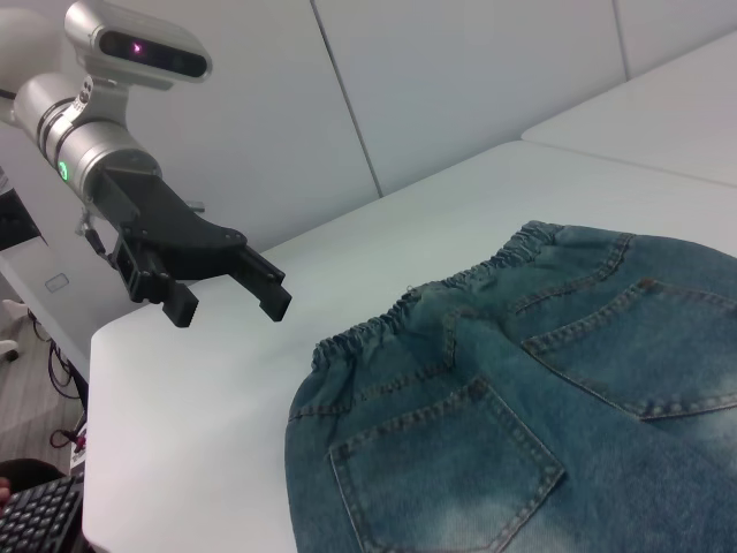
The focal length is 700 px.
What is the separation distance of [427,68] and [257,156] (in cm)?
24.2

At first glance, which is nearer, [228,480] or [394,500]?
[394,500]

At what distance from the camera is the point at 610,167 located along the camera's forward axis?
757 millimetres

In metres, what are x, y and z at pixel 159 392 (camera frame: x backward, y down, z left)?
(-0.647, 0.105, 0.200)

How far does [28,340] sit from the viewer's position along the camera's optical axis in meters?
2.90

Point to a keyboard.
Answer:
(35,520)

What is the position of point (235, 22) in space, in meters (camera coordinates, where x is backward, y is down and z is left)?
(-0.787, -0.287, 0.157)

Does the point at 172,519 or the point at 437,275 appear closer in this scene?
the point at 172,519

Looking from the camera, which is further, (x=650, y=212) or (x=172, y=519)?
(x=650, y=212)

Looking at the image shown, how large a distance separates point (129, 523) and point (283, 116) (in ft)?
1.69

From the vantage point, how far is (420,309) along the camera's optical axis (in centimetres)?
51.6

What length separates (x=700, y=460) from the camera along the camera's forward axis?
1.113 ft

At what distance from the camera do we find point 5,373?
2645 mm

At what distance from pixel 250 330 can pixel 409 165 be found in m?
0.35

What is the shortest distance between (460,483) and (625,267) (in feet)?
0.74

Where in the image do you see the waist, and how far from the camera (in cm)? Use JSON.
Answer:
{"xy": [461, 282], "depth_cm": 56.2}

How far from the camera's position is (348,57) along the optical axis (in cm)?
84.2

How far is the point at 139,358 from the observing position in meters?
0.73

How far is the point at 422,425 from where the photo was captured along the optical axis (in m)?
0.43
